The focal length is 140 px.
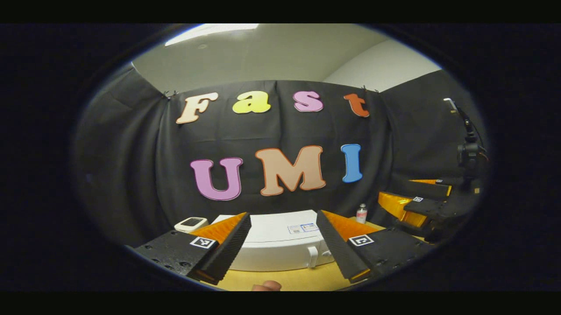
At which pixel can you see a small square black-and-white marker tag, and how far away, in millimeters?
(202, 242), 59 millimeters

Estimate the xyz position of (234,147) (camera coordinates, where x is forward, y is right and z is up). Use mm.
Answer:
(629, -217, 70)

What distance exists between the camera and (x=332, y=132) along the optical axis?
68.4 centimetres

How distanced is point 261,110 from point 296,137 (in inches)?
9.09

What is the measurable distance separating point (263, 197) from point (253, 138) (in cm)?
32.0

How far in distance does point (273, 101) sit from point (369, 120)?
59.9 centimetres

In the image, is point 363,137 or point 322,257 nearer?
point 322,257

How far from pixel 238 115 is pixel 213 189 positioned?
0.430m

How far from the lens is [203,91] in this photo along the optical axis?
0.623m

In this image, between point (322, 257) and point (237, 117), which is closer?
point (322, 257)

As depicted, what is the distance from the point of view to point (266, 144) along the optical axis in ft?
2.115

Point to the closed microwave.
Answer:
(280, 245)

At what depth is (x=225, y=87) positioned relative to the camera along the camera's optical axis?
63.8cm

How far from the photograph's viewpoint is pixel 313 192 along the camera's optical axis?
0.664 metres

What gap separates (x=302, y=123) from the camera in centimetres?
66.7

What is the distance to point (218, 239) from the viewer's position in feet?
0.238

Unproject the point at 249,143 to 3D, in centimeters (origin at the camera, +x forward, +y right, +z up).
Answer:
(63.7, -14.6, 9.0)

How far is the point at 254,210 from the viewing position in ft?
2.063
